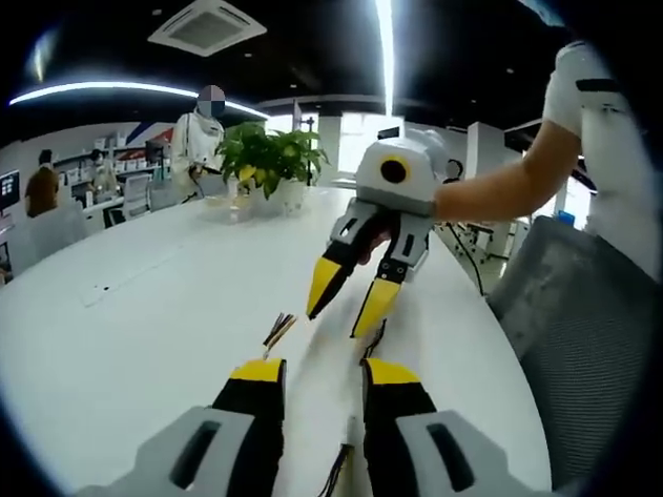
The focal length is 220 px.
Q1. How far from the camera would you say pixel x=283, y=244 is? Answer in a sentence.
A1. It's about 461 millimeters away.

Q2. I'd like the distance from the camera to pixel x=260, y=200. Answer in a sentence.
A2. Pixel x=260, y=200 sits about 662 millimeters away.

Q3. how much further back is pixel x=431, y=227 compared to pixel x=318, y=416
Tell me briefly.
A3. About 72 millimeters.

